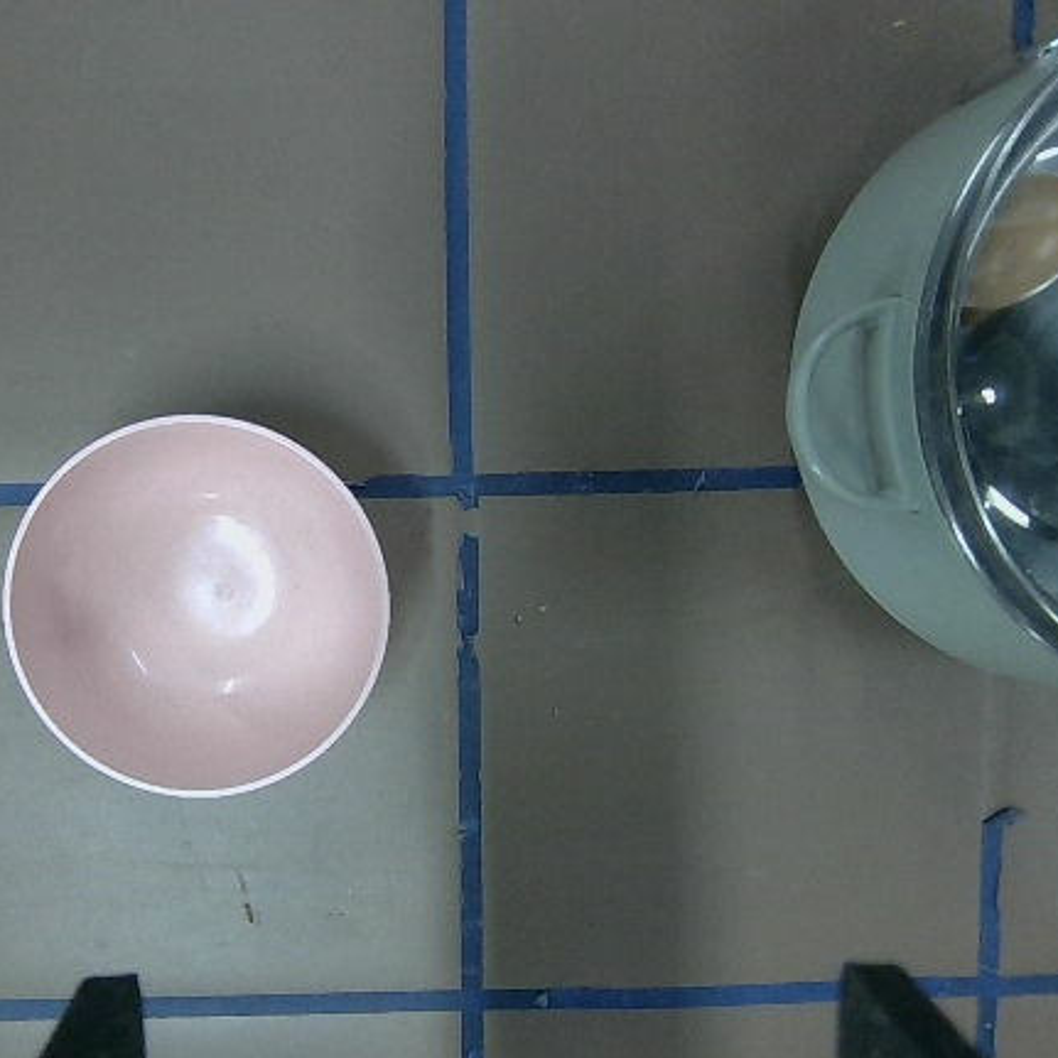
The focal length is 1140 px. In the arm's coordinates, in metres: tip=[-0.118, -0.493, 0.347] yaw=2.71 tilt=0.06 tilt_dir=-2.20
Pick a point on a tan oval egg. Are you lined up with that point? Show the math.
Tan oval egg: pixel (1034, 239)
Where the gripper would land: (419, 681)
Offset right in the image ≈ 0.233 m
Offset up in the image ≈ 0.171 m
Image right, in the arm's axes = (cos(yaw), sin(yaw)) = (cos(2.71), sin(2.71)) = (-0.908, 0.418)
Image up, in the arm's axes = (-sin(yaw), cos(yaw)) = (-0.418, -0.908)
Move = offset right × image right + offset up × image up = 0.233 × (-0.908, 0.418) + 0.171 × (-0.418, -0.908) = (-0.283, -0.058) m
Goal = tip + move = (-0.118, -0.493) + (-0.283, -0.058) = (-0.401, -0.551) m
Length of the move = √((-0.283)² + (-0.058)²) = 0.289 m
Lined up (within 0.02 m)? 0.289 ≥ 0.02, so no
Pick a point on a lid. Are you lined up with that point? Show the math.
Lid: pixel (1044, 357)
Where the gripper would land: (419, 681)
Offset right in the image ≈ 0.255 m
Offset up in the image ≈ 0.132 m
Image right, in the arm's axes = (cos(yaw), sin(yaw)) = (cos(2.71), sin(2.71)) = (-0.908, 0.418)
Image up, in the arm's axes = (-sin(yaw), cos(yaw)) = (-0.418, -0.908)
Move = offset right × image right + offset up × image up = 0.255 × (-0.908, 0.418) + 0.132 × (-0.418, -0.908) = (-0.287, -0.013) m
Goal = tip + move = (-0.118, -0.493) + (-0.287, -0.013) = (-0.405, -0.506) m
Length of the move = √((-0.287)² + (-0.013)²) = 0.287 m
Lined up (within 0.02 m)? 0.287 ≥ 0.02, so no
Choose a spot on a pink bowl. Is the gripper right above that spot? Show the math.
Pink bowl: pixel (195, 607)
Where the gripper would land: (419, 681)
Offset right in the image ≈ -0.099 m
Offset up in the image ≈ 0.037 m
Image right, in the arm's axes = (cos(yaw), sin(yaw)) = (cos(2.71), sin(2.71)) = (-0.908, 0.418)
Image up, in the arm's axes = (-sin(yaw), cos(yaw)) = (-0.418, -0.908)
Move = offset right × image right + offset up × image up = -0.099 × (-0.908, 0.418) + 0.037 × (-0.418, -0.908) = (0.074, -0.075) m
Goal = tip + move = (-0.118, -0.493) + (0.074, -0.075) = (-0.044, -0.568) m
Length of the move = √(0.074² + (-0.075)²) = 0.105 m
Lined up (within 0.02 m)? 0.105 ≥ 0.02, so no
